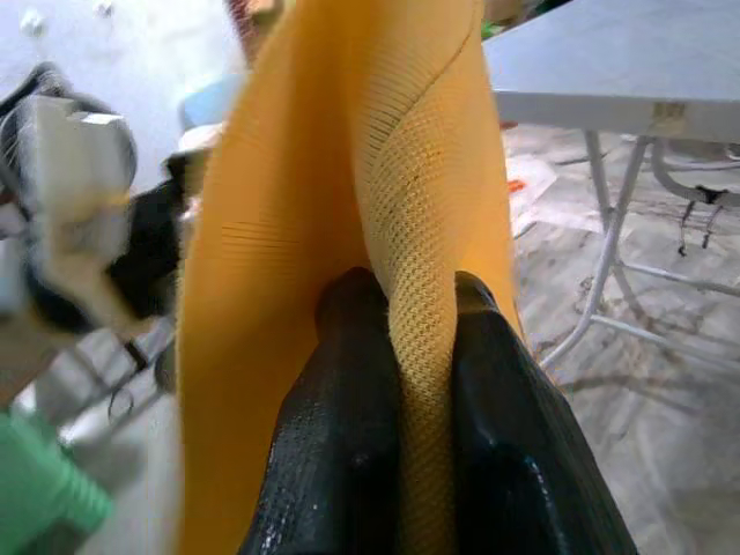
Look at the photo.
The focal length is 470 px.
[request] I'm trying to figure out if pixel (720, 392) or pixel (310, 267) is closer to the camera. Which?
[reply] pixel (310, 267)
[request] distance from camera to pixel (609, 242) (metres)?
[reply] 0.912
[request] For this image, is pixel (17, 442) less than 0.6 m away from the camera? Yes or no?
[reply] no
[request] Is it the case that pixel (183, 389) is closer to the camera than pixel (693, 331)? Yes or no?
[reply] yes
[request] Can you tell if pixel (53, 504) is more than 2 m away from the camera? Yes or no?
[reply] no
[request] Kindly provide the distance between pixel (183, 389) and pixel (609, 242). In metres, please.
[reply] 0.972
